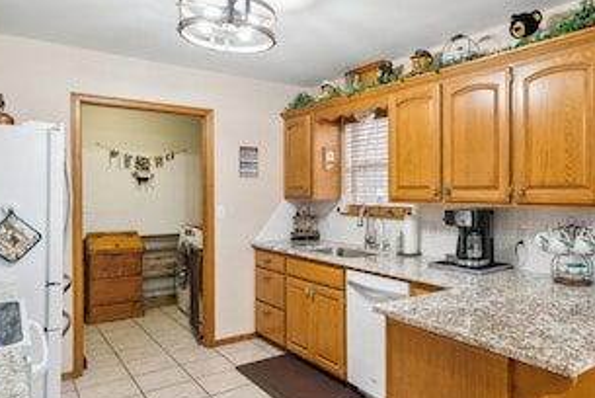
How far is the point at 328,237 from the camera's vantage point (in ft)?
13.9

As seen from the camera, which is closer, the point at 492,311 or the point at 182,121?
the point at 492,311

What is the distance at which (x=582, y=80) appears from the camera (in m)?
1.86

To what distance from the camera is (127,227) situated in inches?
227

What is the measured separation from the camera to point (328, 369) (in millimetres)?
3172

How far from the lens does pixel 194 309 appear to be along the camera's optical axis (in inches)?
178

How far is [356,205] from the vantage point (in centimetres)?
377

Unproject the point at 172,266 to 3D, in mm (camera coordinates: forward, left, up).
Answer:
(5904, 1448, -860)

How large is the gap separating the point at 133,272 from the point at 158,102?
2175 mm

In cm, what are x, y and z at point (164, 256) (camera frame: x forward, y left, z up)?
(588, 153, -73)

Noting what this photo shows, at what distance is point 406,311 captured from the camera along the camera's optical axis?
161 centimetres

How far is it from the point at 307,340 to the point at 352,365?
0.56 metres

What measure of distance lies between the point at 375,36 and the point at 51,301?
8.27 ft

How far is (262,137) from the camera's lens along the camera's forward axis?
4.29 meters

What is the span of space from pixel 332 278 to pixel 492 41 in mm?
1913

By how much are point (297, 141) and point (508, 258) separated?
2.21 metres

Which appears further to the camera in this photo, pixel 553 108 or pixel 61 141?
pixel 61 141

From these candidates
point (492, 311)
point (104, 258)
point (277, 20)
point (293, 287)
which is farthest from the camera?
point (104, 258)

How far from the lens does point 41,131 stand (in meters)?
2.78

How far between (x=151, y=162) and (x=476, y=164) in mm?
4425

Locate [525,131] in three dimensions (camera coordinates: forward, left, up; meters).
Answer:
(2.11, -1.19, 0.35)

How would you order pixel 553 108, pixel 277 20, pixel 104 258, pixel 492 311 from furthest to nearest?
pixel 104 258, pixel 277 20, pixel 553 108, pixel 492 311

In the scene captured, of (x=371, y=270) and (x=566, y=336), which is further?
(x=371, y=270)
